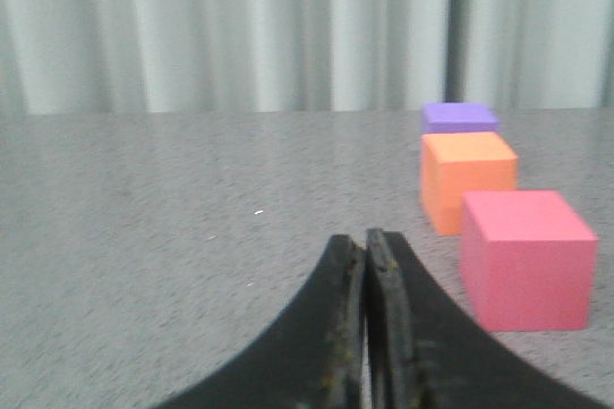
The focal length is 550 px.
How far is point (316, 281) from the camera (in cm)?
9.6
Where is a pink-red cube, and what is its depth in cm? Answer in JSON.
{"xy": [527, 247], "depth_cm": 30.0}
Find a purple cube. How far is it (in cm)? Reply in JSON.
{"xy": [442, 117], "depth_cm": 50.3}
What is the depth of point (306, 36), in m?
0.70
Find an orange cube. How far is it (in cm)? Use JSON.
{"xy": [459, 162], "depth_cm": 40.0}
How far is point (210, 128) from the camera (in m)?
0.65
